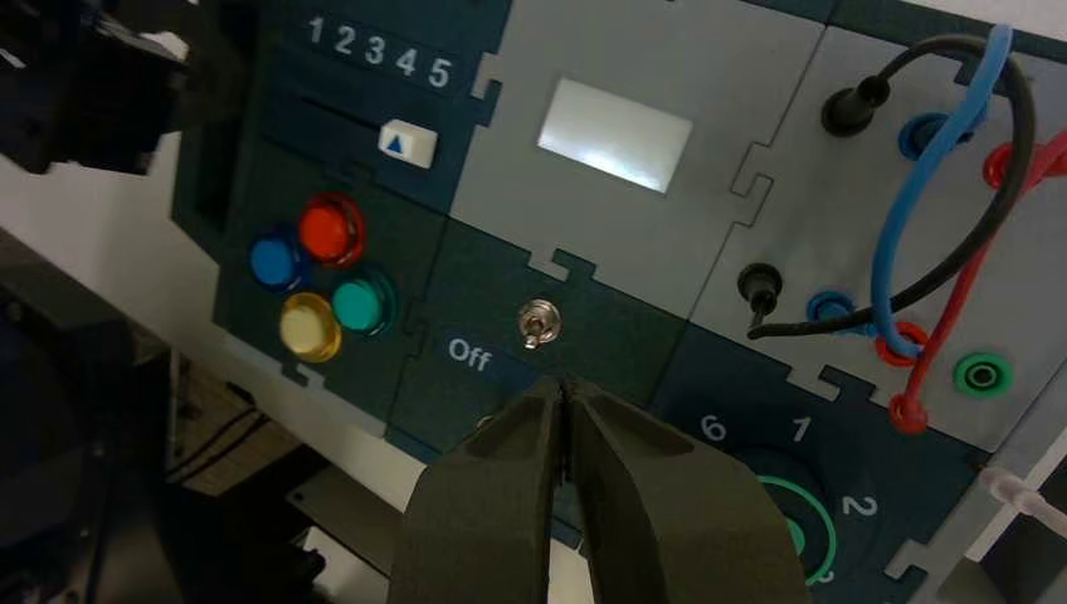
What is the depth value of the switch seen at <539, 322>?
About 0.206 meters.

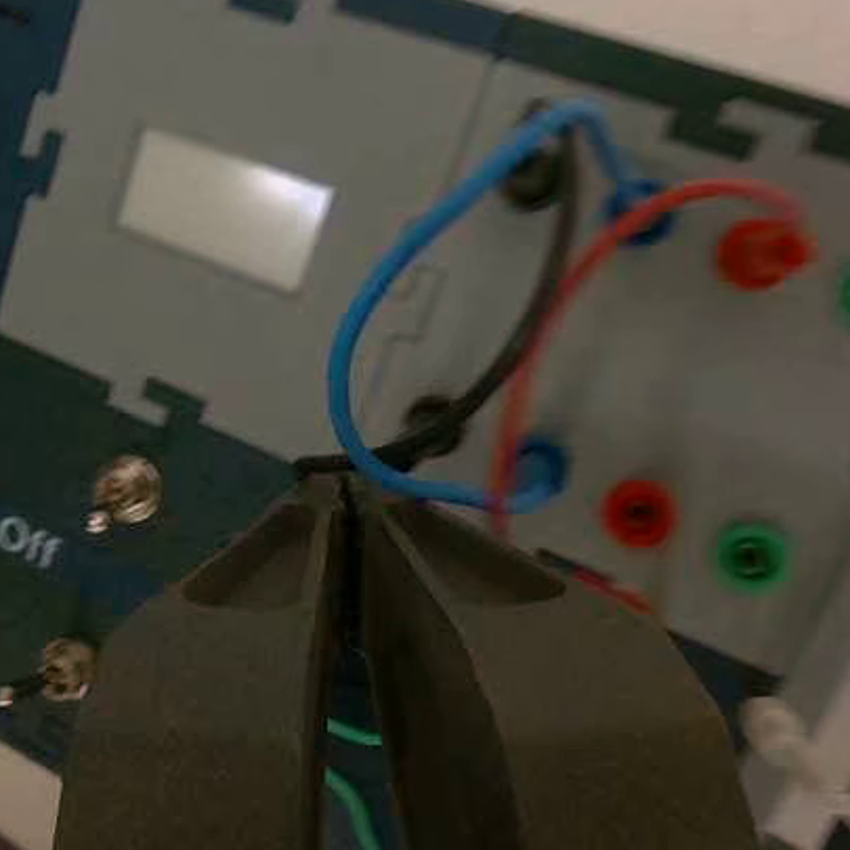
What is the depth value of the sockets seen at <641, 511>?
About 0.186 meters.

